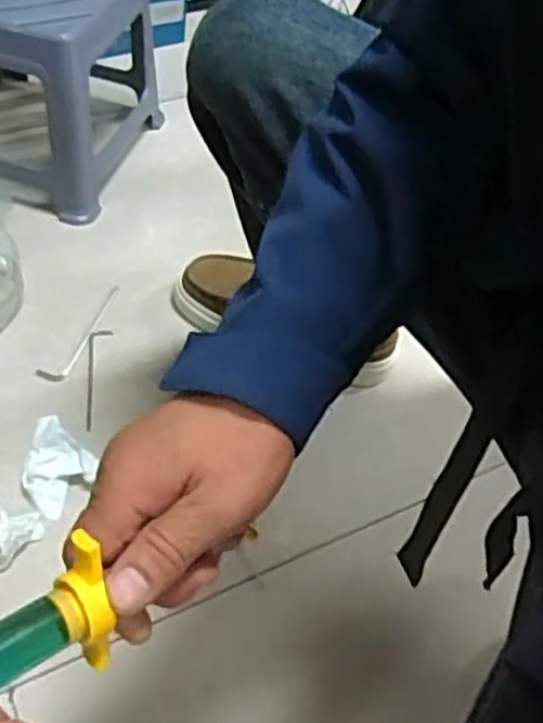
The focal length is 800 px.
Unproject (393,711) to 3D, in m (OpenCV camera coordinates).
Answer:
(0.103, 0.298, 0.739)

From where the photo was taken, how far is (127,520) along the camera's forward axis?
37.2 cm

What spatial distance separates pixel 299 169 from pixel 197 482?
0.177 m

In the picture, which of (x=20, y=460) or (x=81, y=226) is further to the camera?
(x=81, y=226)

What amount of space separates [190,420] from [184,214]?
76.9 centimetres

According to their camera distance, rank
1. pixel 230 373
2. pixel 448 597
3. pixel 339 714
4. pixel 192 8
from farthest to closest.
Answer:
1. pixel 192 8
2. pixel 448 597
3. pixel 339 714
4. pixel 230 373

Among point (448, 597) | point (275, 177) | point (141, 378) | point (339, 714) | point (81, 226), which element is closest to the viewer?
point (275, 177)

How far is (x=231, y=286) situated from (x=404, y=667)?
1.423 feet

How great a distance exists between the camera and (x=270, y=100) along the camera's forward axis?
524mm

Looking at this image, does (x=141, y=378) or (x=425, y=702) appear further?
(x=141, y=378)

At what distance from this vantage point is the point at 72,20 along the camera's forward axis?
0.907 metres

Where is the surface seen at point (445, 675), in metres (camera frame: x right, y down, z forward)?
(0.153, 0.277, 0.768)

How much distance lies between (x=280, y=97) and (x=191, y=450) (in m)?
0.272

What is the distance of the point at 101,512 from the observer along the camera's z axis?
1.231 ft

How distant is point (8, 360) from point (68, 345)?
0.241 ft

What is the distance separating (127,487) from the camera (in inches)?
14.45

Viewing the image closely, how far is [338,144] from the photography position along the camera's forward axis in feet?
1.354

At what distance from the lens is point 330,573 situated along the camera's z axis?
80.3 centimetres

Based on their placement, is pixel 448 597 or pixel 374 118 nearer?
pixel 374 118

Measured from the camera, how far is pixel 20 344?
0.915 m

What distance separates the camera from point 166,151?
3.845 feet

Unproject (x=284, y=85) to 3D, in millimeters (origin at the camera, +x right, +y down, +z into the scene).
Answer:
(9, -187, 521)

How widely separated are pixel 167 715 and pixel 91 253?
1.852 ft
